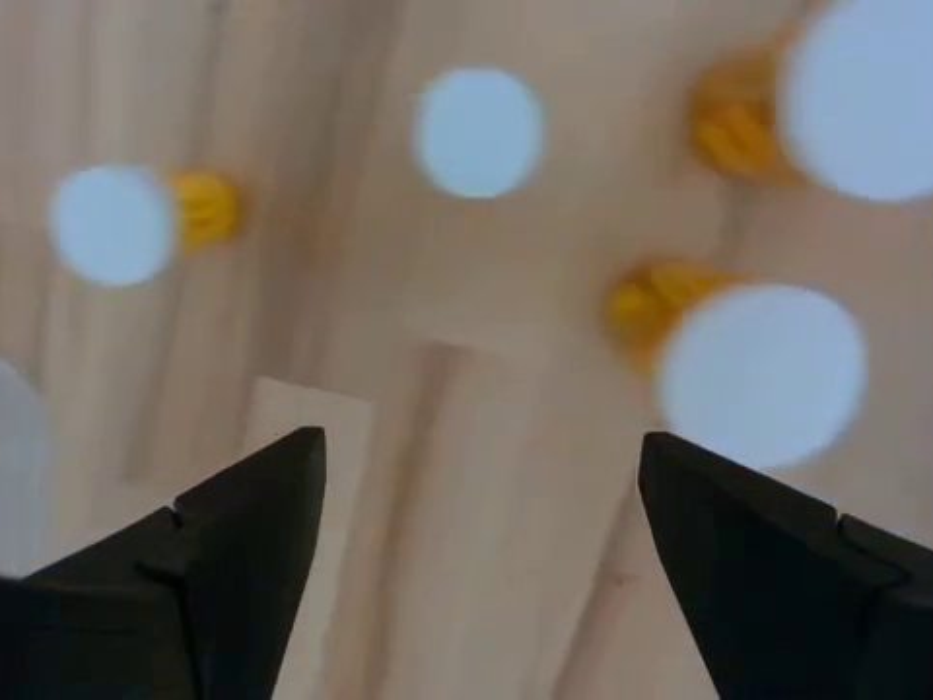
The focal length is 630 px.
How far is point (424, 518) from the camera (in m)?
0.228
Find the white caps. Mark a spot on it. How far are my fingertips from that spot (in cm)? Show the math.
Where the fingertips would meet: pixel (496, 466), depth ~ 11.0 cm
White caps: pixel (762, 374), depth ~ 14.1 cm
Ahead = object depth - fingertip depth = 14.1 - 11.0 = 3.1 cm
Right of the fingertips ~ 6.3 cm
Down from the fingertips ~ -1.5 cm
Straight-line distance = sqrt(ahead**2 + right**2 + down**2) = sqrt(3.1**2 + 6.3**2 + (-1.5)**2) = 7.2 cm
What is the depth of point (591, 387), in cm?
21.5
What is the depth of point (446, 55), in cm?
18.2
